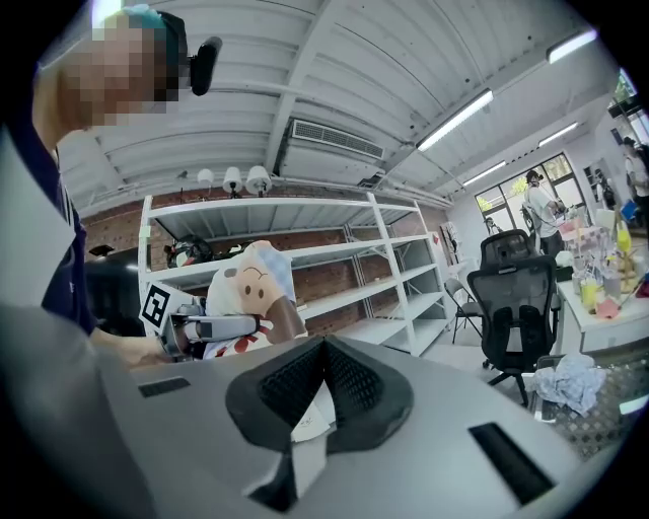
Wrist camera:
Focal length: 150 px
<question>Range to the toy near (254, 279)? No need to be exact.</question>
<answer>The depth is 19cm.</answer>
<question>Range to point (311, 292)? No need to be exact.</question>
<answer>The depth is 167cm.</answer>
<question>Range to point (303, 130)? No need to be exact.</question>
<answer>The depth is 122cm.</answer>
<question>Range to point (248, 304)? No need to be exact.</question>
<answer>The depth is 19cm.</answer>
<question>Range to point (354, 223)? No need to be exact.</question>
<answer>The depth is 205cm.</answer>
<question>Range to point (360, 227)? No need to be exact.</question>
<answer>The depth is 219cm.</answer>
